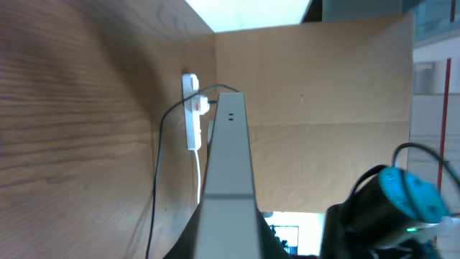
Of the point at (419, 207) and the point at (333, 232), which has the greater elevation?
the point at (419, 207)
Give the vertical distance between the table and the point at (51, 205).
0 mm
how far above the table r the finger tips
210 mm
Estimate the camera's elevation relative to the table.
227 mm
